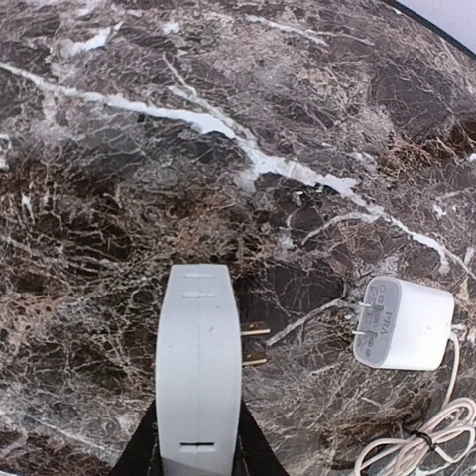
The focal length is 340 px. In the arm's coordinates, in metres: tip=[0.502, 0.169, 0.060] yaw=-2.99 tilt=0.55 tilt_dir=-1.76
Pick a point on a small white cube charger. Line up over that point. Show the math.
Small white cube charger: pixel (404, 324)
Where the gripper would land: (197, 410)
Offset right in the picture: about 0.095 m
Offset up in the picture: about 0.016 m
Picture right, in the arm's axes = (cos(yaw), sin(yaw)) = (cos(-2.99), sin(-2.99)) = (-0.989, -0.151)
Picture up, in the arm's axes = (-sin(yaw), cos(yaw)) = (0.151, -0.989)
Move = offset right * picture right + offset up * picture up = 0.095 * (-0.989, -0.151) + 0.016 * (0.151, -0.989) = (-0.092, -0.030) m
Target = tip + move = (0.502, 0.169) + (-0.092, -0.030) = (0.410, 0.139) m
Distance to move = sqrt((-0.092)^2 + (-0.030)^2) = 0.097 m
Already lined up (within 0.02 m)? 0.097 >= 0.02, so no
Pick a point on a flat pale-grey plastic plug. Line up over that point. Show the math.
Flat pale-grey plastic plug: pixel (196, 367)
Where the gripper would land: (197, 410)
Offset right in the picture: about -0.006 m
Offset up in the picture: about 0.023 m
Picture right, in the arm's axes = (cos(yaw), sin(yaw)) = (cos(-2.99), sin(-2.99)) = (-0.989, -0.151)
Picture up, in the arm's axes = (-sin(yaw), cos(yaw)) = (0.151, -0.989)
Move = offset right * picture right + offset up * picture up = -0.006 * (-0.989, -0.151) + 0.023 * (0.151, -0.989) = (0.009, -0.022) m
Target = tip + move = (0.502, 0.169) + (0.009, -0.022) = (0.511, 0.147) m
Distance to move = sqrt(0.009^2 + (-0.022)^2) = 0.024 m
Already lined up (within 0.02 m)? 0.024 >= 0.02, so no
